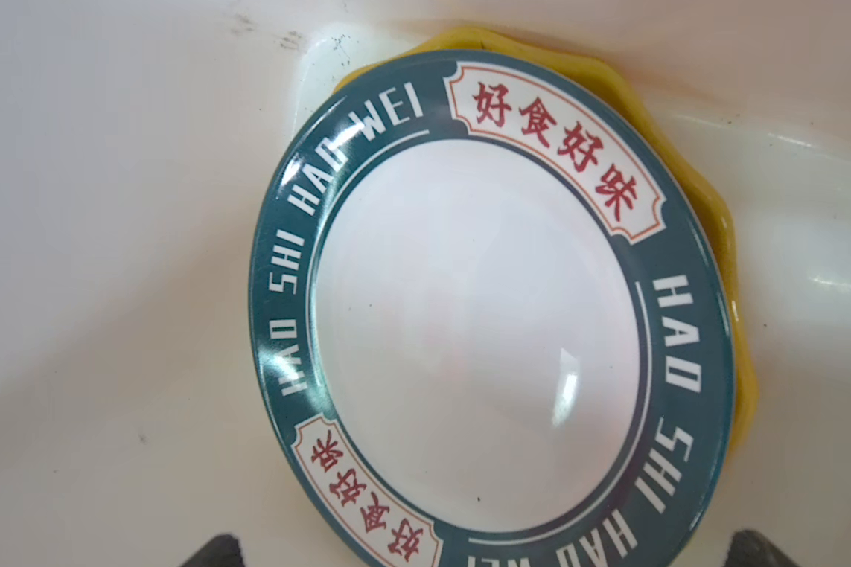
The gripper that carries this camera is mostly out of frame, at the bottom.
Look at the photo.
- The green-rimmed plate at [488, 345] is how far from the camera?
- 17.2 cm from the camera.
- gripper axis vs the green-rimmed plate at [488, 345]: inside 3 cm? (yes/no)
- yes
